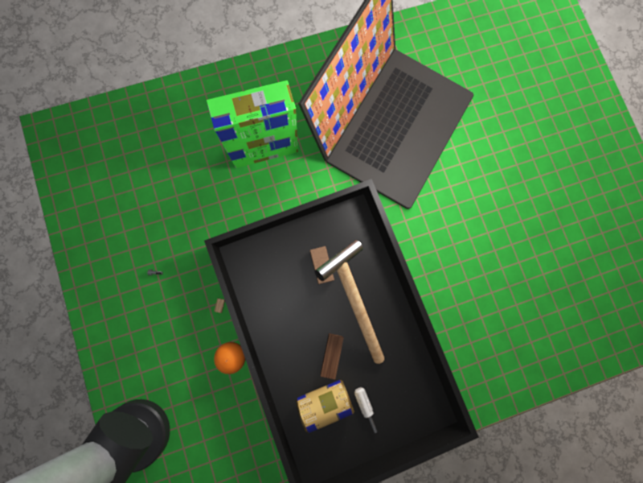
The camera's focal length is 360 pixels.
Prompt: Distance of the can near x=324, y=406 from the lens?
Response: ~29.8 in

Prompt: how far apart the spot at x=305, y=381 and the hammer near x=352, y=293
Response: ~10.0 in

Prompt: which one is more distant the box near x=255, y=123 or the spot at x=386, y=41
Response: the spot at x=386, y=41

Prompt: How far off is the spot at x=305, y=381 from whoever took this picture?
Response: ~32.7 in

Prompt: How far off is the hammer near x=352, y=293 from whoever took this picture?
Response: ~29.2 in

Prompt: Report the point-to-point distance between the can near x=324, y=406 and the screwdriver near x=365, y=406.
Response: ~4.2 in

